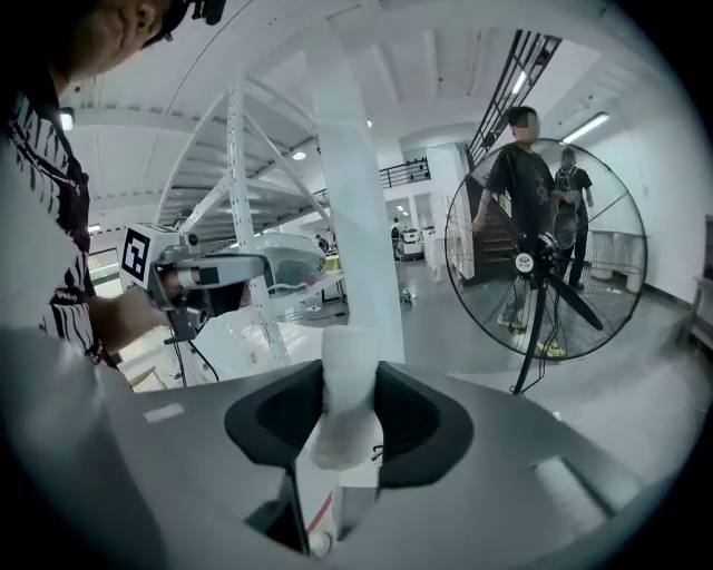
What depth does the camera see point [363, 186] at? Answer: 688 mm
is point [407, 239] behind point [309, 139] depth-wise
Answer yes or no. Answer: Yes
Less than 1700 mm from the camera: is that where point [370, 225] is? Answer yes or no. Answer: Yes
